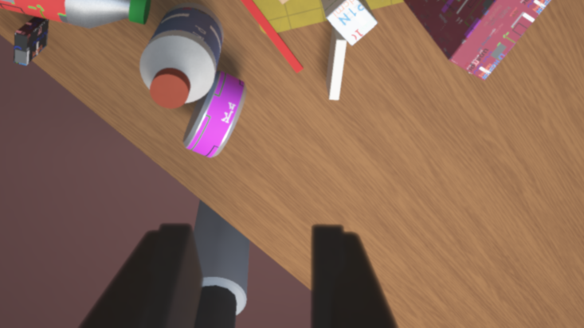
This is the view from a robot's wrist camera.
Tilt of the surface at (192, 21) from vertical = 0°
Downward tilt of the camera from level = 55°
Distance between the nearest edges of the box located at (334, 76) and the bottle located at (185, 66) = 0.110m
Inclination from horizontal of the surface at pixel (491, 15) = 1°
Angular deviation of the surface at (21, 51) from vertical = 89°
